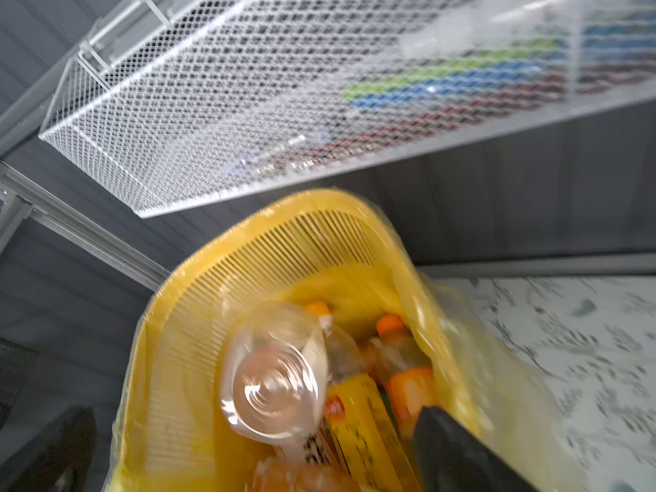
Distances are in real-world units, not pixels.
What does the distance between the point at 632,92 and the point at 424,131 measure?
2.86 inches

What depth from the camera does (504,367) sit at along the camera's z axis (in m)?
0.175

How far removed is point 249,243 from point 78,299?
54.2 centimetres

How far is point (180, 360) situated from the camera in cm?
31.3

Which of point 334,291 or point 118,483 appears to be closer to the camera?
point 118,483

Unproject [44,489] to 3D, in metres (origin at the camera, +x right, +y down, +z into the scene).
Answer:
(-0.063, 0.051, 0.063)

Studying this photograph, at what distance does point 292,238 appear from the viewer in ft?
1.039

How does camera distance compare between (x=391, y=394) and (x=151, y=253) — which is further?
(x=151, y=253)

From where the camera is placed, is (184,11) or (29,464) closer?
(29,464)

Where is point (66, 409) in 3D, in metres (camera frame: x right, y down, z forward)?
(-0.517, 0.308, 0.571)

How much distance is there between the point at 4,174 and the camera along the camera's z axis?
18.81 inches

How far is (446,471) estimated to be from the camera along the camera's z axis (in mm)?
91

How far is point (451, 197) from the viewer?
1.410 feet

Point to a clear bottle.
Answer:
(276,386)

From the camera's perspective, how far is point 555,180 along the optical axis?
1.282ft

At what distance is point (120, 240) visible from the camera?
676mm

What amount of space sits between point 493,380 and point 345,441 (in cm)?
19.4

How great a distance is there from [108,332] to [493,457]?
79.1cm
